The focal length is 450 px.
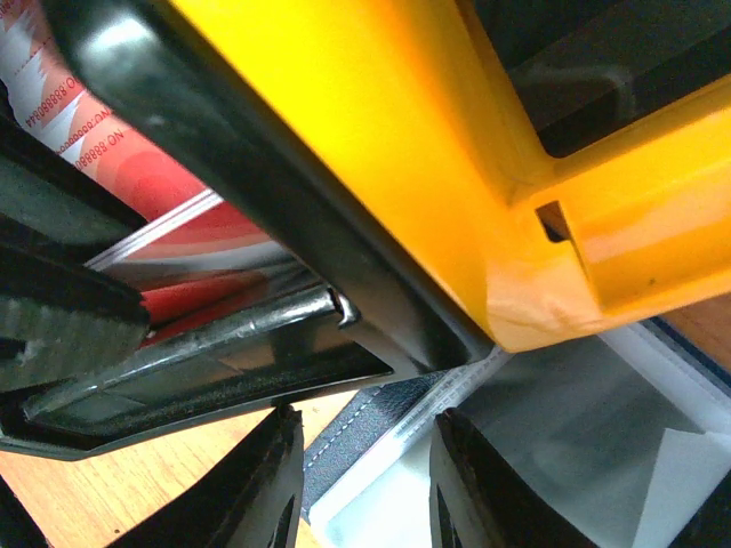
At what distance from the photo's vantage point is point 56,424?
0.353 feet

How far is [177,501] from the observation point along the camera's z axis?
0.197ft

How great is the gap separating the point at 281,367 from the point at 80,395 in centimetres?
5.2

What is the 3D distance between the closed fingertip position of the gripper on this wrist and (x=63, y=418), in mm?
74

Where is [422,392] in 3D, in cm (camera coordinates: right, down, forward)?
(1.3, 2.7, 10.2)

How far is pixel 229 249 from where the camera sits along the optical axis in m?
0.068

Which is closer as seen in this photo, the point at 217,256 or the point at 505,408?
the point at 217,256

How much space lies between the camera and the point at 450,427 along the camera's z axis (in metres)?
0.081

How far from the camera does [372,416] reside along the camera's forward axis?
112mm

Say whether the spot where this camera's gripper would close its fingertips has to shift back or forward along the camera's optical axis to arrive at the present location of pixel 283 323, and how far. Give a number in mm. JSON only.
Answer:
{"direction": "back", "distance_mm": 28}

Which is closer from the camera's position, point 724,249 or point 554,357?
point 724,249

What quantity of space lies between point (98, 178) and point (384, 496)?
11.3cm

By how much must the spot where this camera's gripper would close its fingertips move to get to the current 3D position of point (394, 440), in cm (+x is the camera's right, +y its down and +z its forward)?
(0.6, 0.7, 1.0)

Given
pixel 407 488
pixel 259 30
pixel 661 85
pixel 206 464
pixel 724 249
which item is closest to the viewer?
pixel 259 30

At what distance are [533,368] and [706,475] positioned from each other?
0.033 m

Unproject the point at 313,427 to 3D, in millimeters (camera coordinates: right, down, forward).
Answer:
(-14, 43, 123)

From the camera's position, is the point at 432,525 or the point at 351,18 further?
the point at 432,525

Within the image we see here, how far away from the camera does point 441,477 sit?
84 millimetres

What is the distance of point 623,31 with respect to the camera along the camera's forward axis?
77 millimetres

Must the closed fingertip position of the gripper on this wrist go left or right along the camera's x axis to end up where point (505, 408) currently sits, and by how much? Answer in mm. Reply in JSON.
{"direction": "right", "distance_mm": 27}

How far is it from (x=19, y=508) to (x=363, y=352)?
0.219 meters

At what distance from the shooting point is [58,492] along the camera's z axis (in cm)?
18.4

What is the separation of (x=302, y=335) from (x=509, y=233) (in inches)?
1.40

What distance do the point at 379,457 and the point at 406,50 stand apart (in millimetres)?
97

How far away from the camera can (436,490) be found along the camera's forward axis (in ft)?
0.296

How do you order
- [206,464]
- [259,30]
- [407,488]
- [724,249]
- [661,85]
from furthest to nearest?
[206,464] → [407,488] → [661,85] → [724,249] → [259,30]

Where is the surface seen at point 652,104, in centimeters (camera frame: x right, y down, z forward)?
(5.1, -3.0, 7.8)
